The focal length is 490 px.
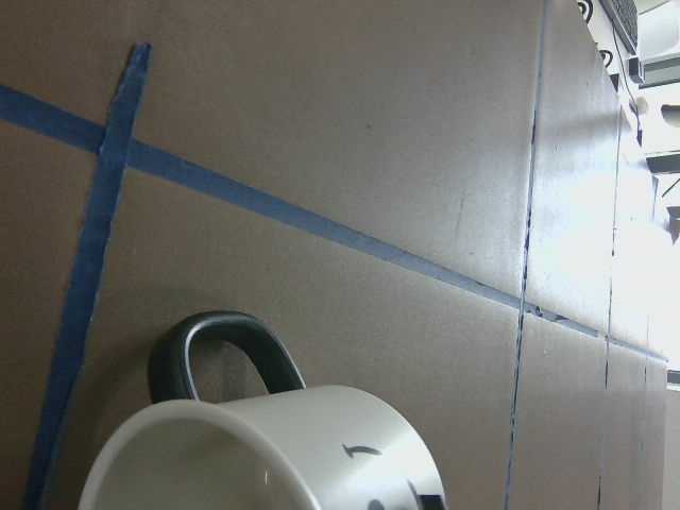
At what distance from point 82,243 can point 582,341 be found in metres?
0.634

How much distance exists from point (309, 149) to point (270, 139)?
0.026 meters

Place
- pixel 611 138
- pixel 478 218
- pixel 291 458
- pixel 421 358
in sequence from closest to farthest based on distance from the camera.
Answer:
pixel 291 458 → pixel 421 358 → pixel 478 218 → pixel 611 138

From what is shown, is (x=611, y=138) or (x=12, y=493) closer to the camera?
(x=12, y=493)

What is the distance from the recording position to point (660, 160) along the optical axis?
1.199 m

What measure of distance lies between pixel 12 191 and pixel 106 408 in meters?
0.076

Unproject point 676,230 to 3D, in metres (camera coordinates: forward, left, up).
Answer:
(1.404, -0.961, 0.077)

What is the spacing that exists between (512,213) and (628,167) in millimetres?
561

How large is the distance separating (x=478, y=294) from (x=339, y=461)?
0.926 feet

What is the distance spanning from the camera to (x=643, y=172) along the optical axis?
98.1cm

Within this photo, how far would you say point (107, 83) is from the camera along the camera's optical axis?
0.542 ft

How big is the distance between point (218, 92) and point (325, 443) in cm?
14.2

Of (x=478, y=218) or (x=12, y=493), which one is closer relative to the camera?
(x=12, y=493)

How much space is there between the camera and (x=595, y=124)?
2.247 ft

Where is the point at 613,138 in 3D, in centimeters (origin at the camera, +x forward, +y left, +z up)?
(77.6, -43.1, 18.7)

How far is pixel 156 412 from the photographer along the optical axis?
13.5 centimetres

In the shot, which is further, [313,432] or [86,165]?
[86,165]

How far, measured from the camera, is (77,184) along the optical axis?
0.158 m

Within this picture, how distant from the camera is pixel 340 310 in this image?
0.855ft

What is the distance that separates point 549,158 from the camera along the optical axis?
0.530m

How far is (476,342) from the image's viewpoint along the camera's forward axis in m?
0.392

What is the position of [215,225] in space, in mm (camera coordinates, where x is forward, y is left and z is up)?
(199, 50, 13)

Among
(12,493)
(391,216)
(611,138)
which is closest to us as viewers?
(12,493)
